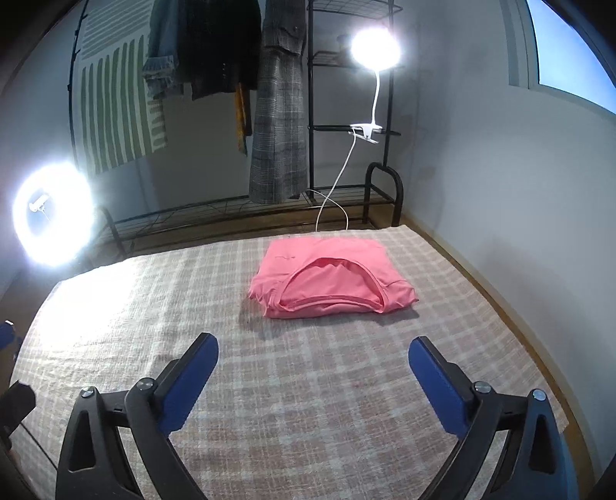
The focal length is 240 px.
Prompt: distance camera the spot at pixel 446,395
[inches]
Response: Roughly 2.5 inches.

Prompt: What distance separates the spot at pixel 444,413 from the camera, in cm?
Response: Around 6.2 centimetres.

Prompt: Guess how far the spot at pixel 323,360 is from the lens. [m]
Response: Looks like 0.259 metres.

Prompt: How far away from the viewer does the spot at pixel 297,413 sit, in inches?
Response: It's roughly 8.0 inches from the lens.

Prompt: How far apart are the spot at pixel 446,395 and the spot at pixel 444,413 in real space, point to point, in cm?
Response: The distance is about 0.7 centimetres.

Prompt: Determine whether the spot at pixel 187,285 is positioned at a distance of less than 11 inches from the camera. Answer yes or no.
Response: No

